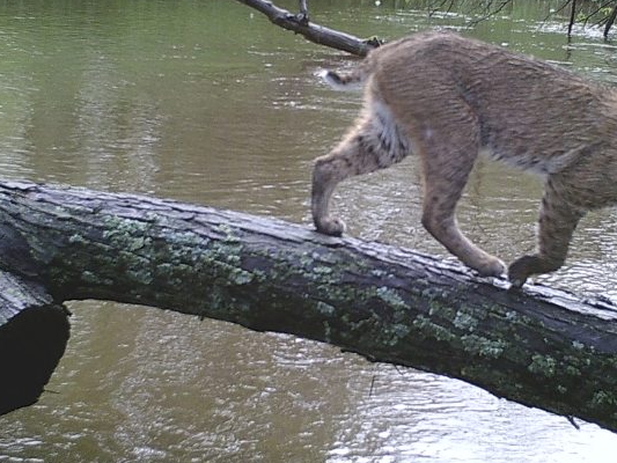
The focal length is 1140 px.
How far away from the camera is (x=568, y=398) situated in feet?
13.5

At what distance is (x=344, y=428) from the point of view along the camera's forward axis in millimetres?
4674

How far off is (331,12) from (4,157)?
8.65 metres

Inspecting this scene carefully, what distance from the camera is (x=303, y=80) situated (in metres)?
11.2

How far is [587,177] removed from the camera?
4.60m

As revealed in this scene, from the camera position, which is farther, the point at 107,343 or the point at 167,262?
the point at 107,343

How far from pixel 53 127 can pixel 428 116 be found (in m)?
4.69

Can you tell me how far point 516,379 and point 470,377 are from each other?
171 mm

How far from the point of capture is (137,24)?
1344 cm

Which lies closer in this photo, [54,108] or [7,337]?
[7,337]

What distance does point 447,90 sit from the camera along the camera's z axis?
4703 millimetres

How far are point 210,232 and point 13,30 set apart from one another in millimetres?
8764

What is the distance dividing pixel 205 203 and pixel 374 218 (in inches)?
41.8

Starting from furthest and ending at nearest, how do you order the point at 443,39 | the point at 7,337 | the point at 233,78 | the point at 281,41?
the point at 281,41 → the point at 233,78 → the point at 443,39 → the point at 7,337

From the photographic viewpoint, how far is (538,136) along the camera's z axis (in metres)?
4.72

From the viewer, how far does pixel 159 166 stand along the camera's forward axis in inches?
308

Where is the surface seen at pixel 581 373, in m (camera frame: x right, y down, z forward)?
(0.98, 0.51, 4.09)

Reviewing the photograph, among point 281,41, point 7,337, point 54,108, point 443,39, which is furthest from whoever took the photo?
point 281,41

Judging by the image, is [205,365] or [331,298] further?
[205,365]

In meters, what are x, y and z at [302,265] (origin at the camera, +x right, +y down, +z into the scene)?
(-0.02, 0.13, 4.25)

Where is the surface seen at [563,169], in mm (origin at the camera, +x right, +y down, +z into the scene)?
(1038, -253, 4652)

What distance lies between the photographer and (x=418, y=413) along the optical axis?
4877 millimetres

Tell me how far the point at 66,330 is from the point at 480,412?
1834mm
